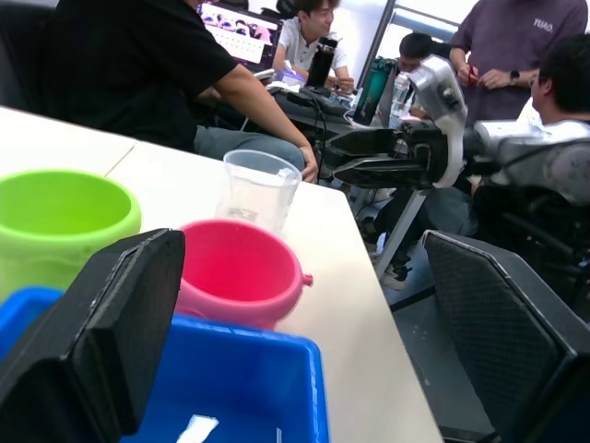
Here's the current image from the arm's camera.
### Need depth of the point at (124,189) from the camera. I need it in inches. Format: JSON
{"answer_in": 11.6}

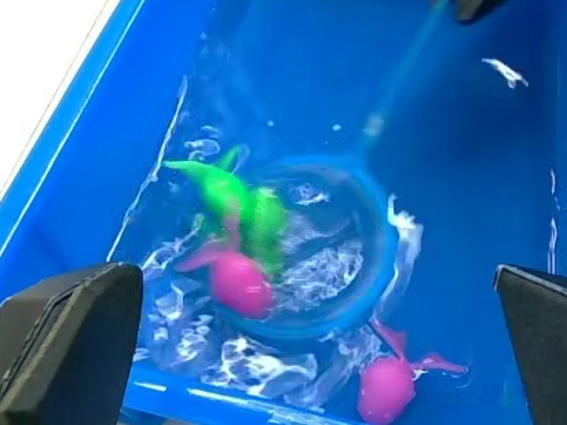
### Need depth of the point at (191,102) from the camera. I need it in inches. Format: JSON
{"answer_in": 10.5}

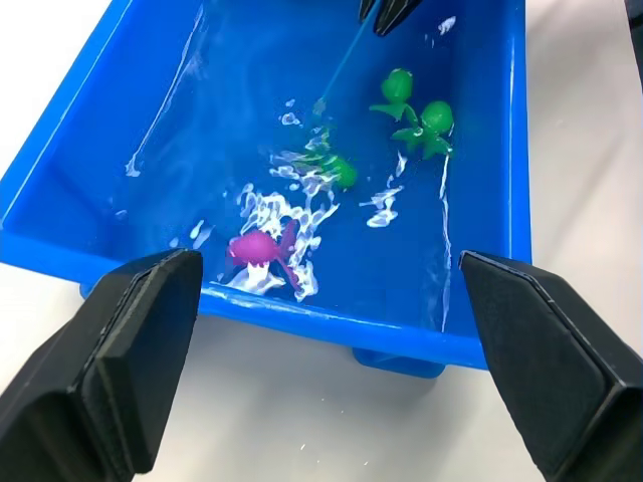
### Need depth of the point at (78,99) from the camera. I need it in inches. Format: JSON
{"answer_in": 6.5}

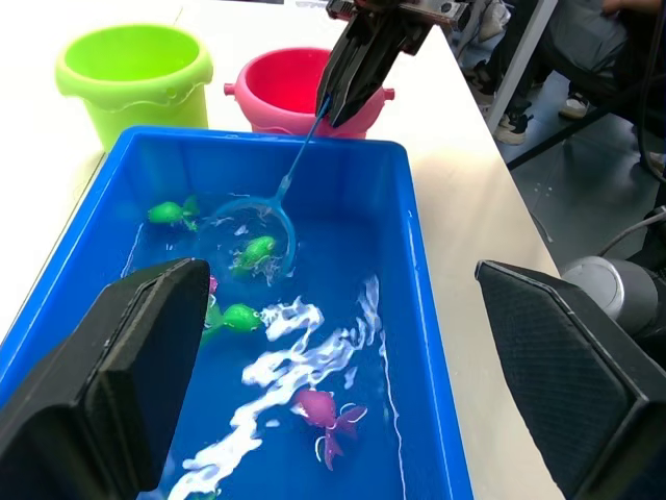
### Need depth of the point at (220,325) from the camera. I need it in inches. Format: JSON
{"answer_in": 9.4}

